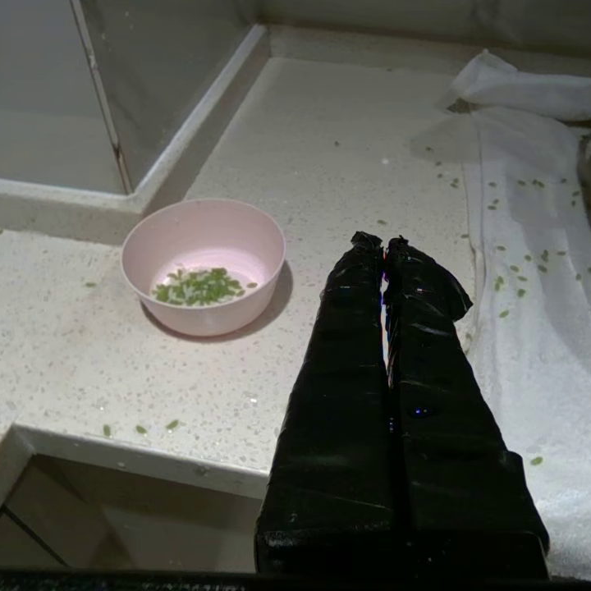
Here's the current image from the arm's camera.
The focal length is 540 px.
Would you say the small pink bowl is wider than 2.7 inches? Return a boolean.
True

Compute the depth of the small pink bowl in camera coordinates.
About 17.4 inches.

